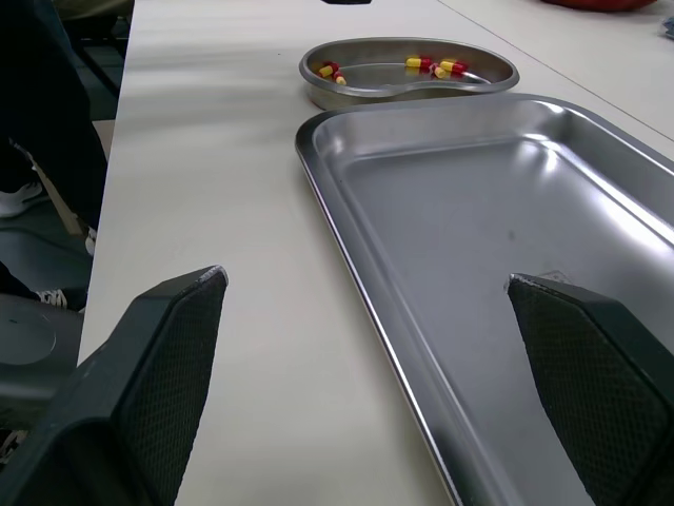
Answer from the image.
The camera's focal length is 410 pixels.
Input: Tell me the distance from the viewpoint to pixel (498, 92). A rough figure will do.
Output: That's 31 centimetres.
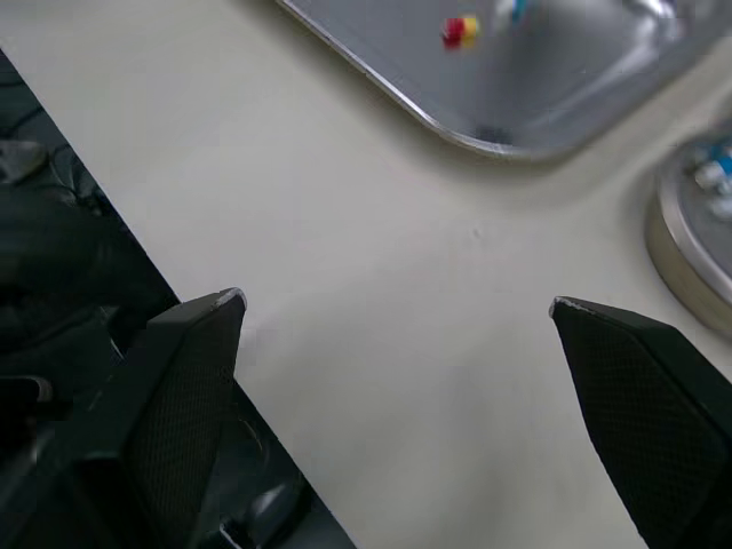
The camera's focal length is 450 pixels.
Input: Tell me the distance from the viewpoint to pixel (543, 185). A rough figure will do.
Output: That's 18 centimetres.
